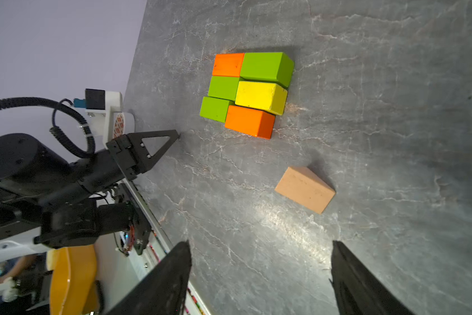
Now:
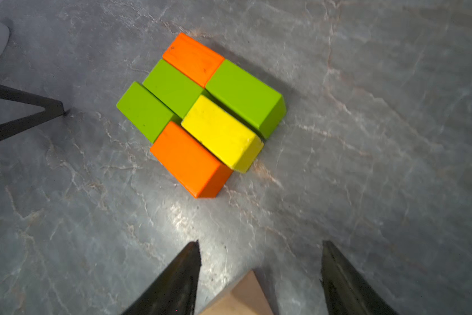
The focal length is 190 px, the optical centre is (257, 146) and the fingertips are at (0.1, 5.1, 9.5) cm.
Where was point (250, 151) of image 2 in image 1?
[278, 96]
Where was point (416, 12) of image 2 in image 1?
out of view
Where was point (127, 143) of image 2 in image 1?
[212, 136]
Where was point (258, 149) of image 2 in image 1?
[285, 95]
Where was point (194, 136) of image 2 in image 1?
[244, 105]
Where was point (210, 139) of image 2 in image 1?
[252, 101]
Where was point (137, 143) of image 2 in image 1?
[217, 134]
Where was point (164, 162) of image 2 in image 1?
[233, 128]
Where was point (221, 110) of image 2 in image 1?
[252, 82]
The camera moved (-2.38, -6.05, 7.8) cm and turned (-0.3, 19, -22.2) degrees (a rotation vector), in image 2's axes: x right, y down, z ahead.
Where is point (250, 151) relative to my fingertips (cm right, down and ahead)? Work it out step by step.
Match in image 1: (278, 96)
Lens distortion: small, but non-square pixels can throw off triangulation
Estimated depth: about 14.4 cm
Right of the camera = (x - centre x) * depth / focal length = (250 - 257) * 14.4 / 190 = -0.5 cm
Down from the camera = (y - centre y) * depth / focal length = (151 - 146) * 14.4 / 190 = 0.4 cm
Offset = (right, down, depth) - fingertips = (-0.5, 0.4, 14.4) - (0.1, 5.1, 9.5) = (-0.6, -4.7, 4.9) cm
Between the fingers? no
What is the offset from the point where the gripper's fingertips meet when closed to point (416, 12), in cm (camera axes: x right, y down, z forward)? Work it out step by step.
Match in image 1: out of view, so can't triangulate
Estimated depth: about 16.0 cm
Right of the camera: about 13.5 cm
Down from the camera: about -10.6 cm
Offset = (right, down, depth) - fingertips = (13.5, -10.6, 16.0) - (0.1, 5.1, 9.5) = (13.4, -15.7, 6.5) cm
Between the fingers? no
